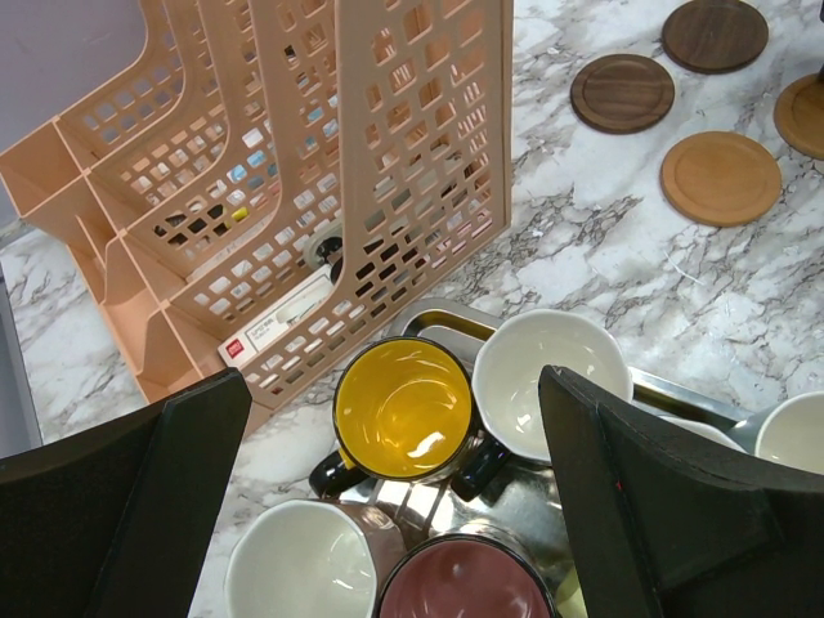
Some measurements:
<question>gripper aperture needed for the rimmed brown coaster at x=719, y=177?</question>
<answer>approximately 9.1cm</answer>
